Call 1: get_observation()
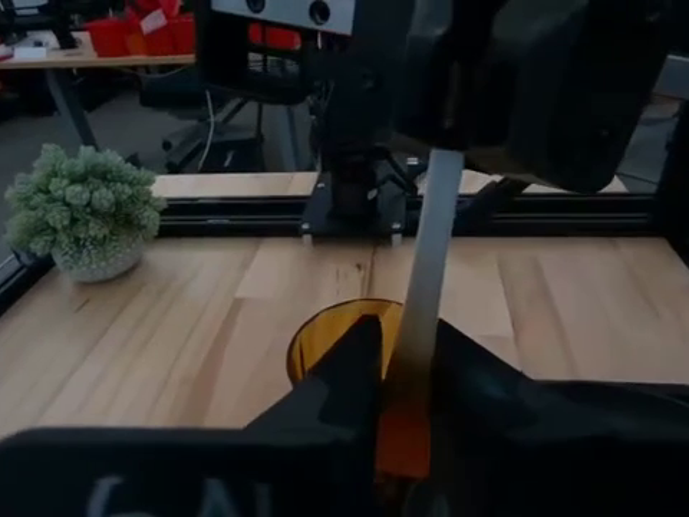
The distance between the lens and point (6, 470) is 0.034 m.
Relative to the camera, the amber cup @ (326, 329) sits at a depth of 0.284 m.
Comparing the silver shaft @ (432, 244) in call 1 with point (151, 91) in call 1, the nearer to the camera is the silver shaft @ (432, 244) in call 1.
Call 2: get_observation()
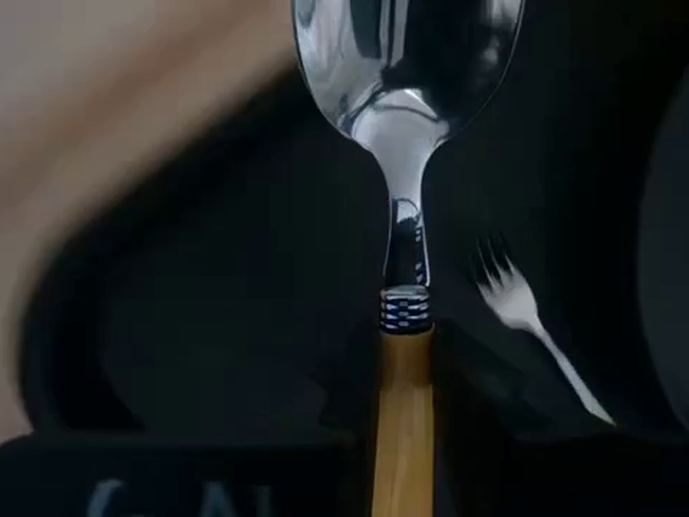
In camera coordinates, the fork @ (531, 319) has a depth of 0.222 m.
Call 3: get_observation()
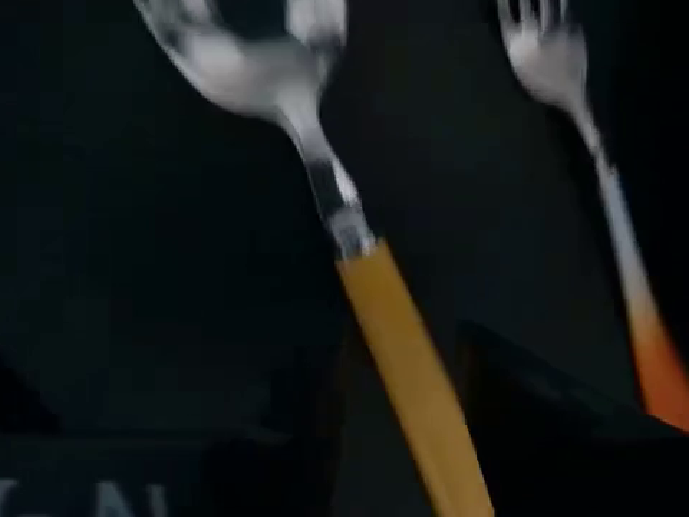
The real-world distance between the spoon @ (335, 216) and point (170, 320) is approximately 0.051 m.
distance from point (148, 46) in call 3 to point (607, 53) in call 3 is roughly 0.119 m
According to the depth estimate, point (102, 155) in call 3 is 0.111 m from the camera.
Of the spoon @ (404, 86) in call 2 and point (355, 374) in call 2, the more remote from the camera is the spoon @ (404, 86) in call 2.
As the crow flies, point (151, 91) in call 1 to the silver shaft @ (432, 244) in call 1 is 3.112 m.
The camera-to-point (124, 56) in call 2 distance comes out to 0.177 m.
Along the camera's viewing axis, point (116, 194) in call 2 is 0.180 m out.
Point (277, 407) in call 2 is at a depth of 0.205 m.
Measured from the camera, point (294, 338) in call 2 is 0.202 m away.
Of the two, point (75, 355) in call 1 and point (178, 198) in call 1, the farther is point (178, 198) in call 1.
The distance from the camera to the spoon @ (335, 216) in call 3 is 0.121 m.
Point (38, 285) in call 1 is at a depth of 0.546 m.
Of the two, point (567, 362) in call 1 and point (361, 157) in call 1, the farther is point (361, 157) in call 1.
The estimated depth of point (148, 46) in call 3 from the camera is 0.107 m.
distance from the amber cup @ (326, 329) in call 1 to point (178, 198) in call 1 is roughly 0.454 m
